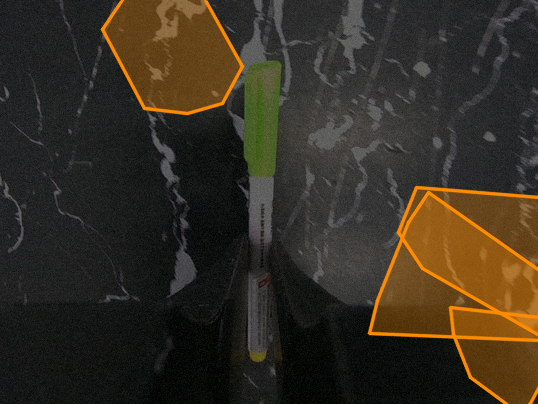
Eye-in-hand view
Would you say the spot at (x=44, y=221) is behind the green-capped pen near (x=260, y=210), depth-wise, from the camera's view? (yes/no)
yes
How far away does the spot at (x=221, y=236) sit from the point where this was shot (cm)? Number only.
16.6
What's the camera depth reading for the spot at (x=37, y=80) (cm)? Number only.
15.0
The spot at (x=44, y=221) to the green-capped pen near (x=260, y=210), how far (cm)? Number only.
11.2
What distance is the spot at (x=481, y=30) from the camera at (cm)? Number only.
15.4
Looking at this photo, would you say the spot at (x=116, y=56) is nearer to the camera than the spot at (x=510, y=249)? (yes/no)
yes
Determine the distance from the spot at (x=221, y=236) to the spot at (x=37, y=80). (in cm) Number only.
11.2
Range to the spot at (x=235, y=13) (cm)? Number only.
14.9
